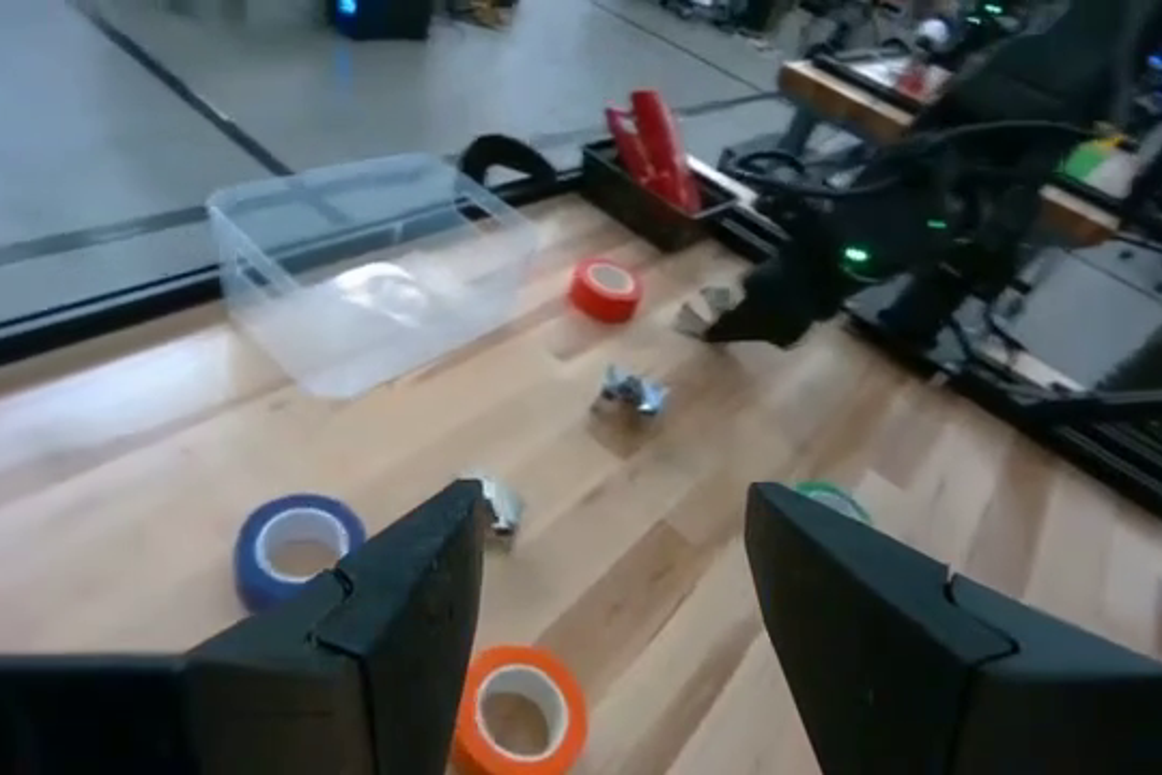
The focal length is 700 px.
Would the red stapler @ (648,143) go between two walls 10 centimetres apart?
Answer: yes
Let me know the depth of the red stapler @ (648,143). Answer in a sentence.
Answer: The camera is separated from the red stapler @ (648,143) by 75 centimetres.
